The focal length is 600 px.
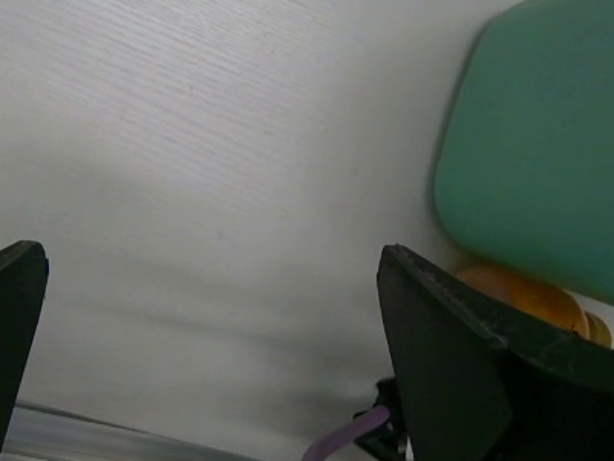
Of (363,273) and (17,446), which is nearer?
(17,446)

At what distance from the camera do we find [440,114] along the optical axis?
0.428 m

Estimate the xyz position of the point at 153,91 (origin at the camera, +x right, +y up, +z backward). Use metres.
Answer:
(-0.091, 0.083, -0.347)

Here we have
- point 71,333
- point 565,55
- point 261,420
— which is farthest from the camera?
point 261,420

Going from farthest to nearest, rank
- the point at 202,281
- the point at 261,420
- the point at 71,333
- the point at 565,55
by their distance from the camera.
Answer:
the point at 261,420
the point at 202,281
the point at 71,333
the point at 565,55

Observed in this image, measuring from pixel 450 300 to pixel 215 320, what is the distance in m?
0.292

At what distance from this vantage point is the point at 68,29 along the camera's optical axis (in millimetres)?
323

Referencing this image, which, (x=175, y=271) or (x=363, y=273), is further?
(x=363, y=273)

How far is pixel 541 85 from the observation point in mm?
338

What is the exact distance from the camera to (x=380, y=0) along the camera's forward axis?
39.5 centimetres

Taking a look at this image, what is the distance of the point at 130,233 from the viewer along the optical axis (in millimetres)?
355

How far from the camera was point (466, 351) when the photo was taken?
0.320ft

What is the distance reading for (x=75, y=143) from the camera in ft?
1.097

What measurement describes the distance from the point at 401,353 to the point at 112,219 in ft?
0.843

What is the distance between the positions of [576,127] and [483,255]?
11.2 centimetres

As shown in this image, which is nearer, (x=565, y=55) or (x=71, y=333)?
(x=565, y=55)

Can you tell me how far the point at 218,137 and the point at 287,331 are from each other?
0.136 metres

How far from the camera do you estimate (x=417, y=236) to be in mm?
432

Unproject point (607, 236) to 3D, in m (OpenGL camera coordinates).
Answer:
(0.131, -0.002, -0.282)

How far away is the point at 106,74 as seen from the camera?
33.5 cm

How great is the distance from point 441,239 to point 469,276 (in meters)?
0.032

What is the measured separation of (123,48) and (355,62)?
15.1 cm

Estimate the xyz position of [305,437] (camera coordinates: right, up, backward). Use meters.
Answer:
(-0.002, -0.140, -0.422)
